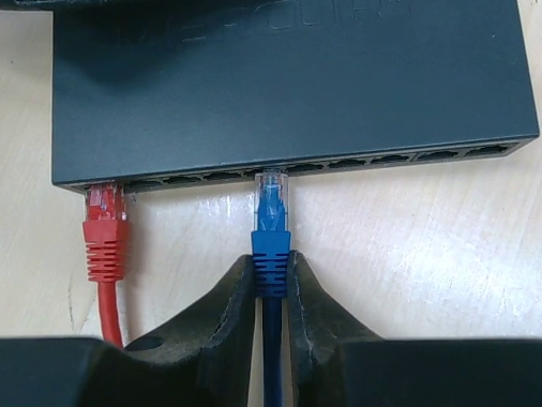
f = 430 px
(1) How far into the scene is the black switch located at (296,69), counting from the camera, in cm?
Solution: The z-distance from the camera to the black switch located at (296,69) is 13.8 cm.
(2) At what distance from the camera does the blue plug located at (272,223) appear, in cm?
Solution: The camera is separated from the blue plug located at (272,223) by 14.4 cm.
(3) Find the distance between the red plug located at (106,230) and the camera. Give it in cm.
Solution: Seen from the camera, the red plug located at (106,230) lies at a depth of 14.6 cm.
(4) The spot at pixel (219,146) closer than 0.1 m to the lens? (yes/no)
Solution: No
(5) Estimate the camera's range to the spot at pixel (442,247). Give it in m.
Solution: The range from the camera to the spot at pixel (442,247) is 0.147 m.
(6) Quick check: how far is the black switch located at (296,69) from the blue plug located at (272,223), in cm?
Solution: As the crow flies, the black switch located at (296,69) to the blue plug located at (272,223) is 5.1 cm.
